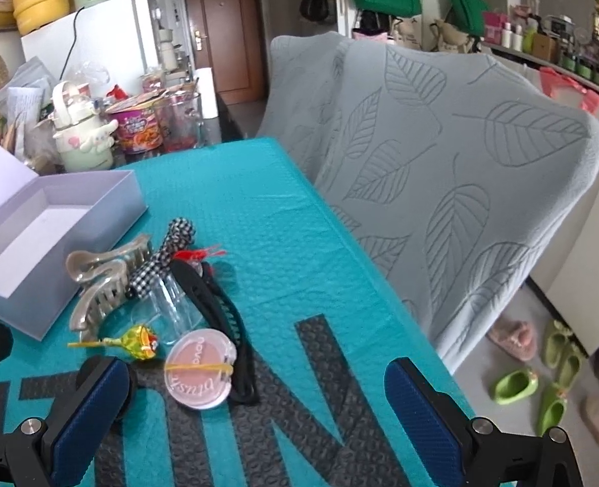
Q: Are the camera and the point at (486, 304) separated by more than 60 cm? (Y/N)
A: N.
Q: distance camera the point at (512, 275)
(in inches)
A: About 10.9 in.
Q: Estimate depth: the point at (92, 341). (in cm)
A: About 19.8 cm.
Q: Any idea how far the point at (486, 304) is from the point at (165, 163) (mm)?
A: About 485 mm.
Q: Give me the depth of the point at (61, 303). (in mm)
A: About 231 mm.
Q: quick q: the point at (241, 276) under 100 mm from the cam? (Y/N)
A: N.
